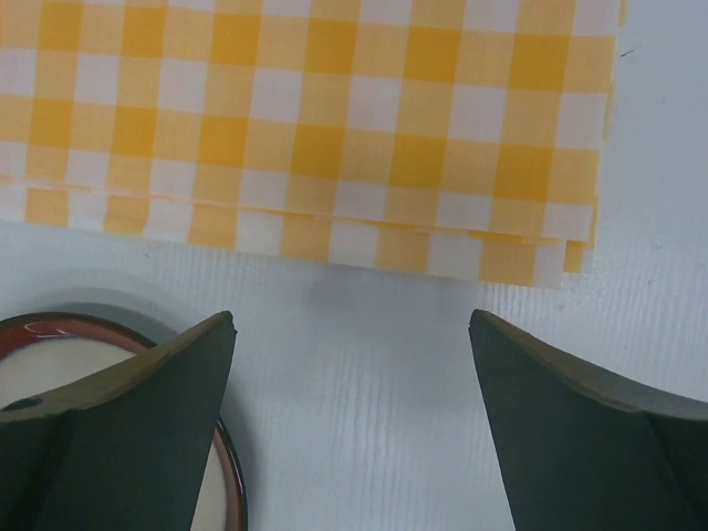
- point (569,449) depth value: 8.2 centimetres
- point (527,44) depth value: 20.2 centimetres
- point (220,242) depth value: 22.7 centimetres
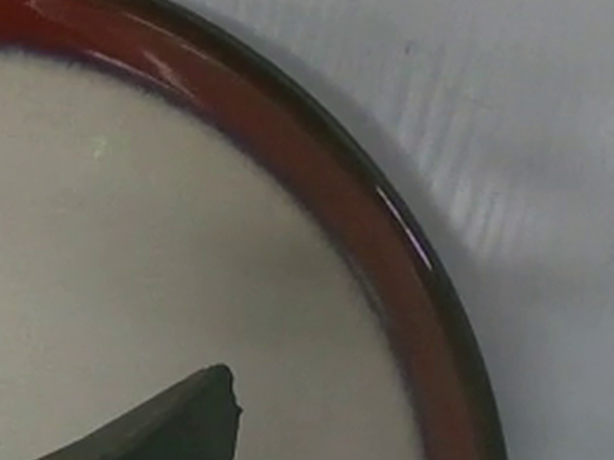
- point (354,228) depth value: 16.1 centimetres
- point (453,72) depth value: 16.7 centimetres
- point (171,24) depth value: 16.0 centimetres
